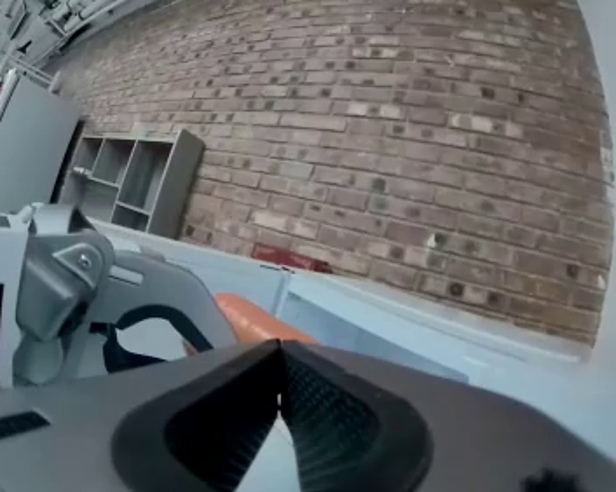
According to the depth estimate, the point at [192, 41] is 100.5 cm from the camera.
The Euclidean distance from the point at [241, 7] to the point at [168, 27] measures 56.8 cm.
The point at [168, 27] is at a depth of 110.6 cm.
